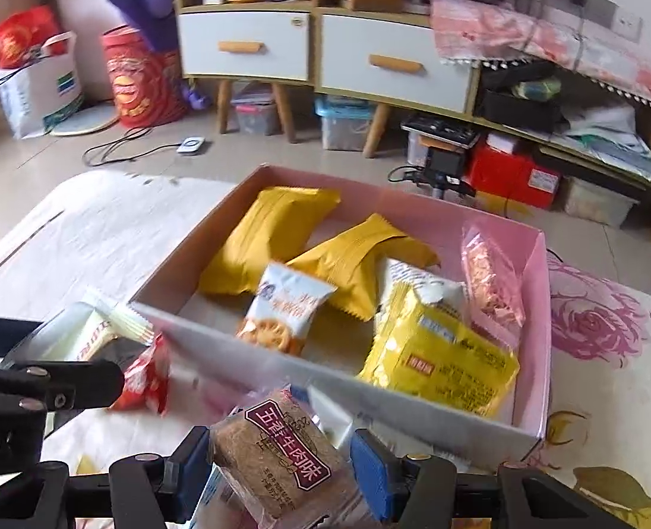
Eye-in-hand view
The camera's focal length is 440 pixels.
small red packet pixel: (145, 379)
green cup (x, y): no green cup in view
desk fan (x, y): desk fan not visible
